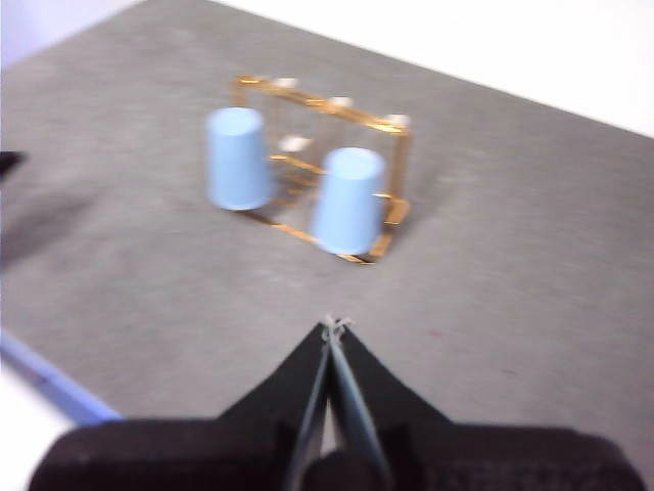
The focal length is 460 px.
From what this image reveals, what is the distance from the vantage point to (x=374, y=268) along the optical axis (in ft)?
1.933

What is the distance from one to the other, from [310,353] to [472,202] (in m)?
0.602

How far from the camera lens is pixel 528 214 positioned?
65.3 cm

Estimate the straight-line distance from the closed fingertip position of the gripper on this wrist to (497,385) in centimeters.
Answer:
42.9

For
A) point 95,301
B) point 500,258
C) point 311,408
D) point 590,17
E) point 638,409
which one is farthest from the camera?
point 590,17

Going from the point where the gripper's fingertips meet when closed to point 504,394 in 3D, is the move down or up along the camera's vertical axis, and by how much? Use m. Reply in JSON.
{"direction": "down", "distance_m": 0.130}

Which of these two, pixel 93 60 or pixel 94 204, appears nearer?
pixel 94 204

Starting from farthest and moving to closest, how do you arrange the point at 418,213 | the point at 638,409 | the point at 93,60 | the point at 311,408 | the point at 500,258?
the point at 93,60, the point at 418,213, the point at 500,258, the point at 638,409, the point at 311,408

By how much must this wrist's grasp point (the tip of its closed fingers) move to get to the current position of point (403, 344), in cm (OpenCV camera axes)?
(7.6, 8.5, 40.1)

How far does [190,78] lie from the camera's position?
2.745 feet

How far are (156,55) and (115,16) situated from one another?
18.6cm

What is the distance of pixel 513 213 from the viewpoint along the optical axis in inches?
25.73

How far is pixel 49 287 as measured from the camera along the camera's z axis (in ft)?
1.820

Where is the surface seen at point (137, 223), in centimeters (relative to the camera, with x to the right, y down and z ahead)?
(-26.6, -2.7, 62.3)

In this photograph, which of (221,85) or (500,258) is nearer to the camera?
(500,258)

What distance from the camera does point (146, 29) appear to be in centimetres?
93.9

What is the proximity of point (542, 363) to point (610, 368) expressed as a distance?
0.075m

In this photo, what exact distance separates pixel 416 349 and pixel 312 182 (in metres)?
0.294

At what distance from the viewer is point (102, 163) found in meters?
0.692

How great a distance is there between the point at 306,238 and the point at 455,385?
261 mm

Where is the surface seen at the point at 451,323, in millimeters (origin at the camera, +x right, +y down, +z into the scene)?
(136, 94, 541)

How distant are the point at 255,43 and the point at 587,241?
2.297 feet

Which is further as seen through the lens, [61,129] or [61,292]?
[61,129]

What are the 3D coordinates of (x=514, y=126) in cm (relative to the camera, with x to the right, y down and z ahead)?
(30.1, -19.7, 77.7)

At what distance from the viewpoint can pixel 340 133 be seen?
0.754m

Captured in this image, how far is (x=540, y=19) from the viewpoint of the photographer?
74.2cm

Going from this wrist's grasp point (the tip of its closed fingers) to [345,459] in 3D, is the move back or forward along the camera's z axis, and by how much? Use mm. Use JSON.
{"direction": "back", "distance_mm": 39}
